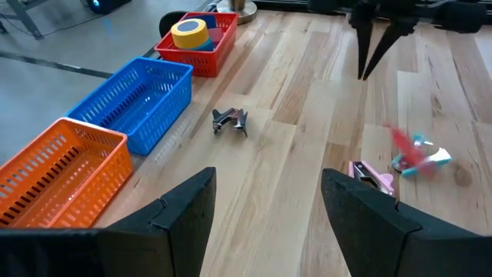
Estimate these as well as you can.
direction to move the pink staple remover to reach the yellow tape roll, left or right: left
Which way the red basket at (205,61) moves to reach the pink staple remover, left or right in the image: right.
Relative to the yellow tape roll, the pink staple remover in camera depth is closer.
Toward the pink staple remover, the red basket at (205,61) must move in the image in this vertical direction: down.
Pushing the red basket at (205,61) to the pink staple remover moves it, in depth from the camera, closer
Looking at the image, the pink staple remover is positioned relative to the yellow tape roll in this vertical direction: down.
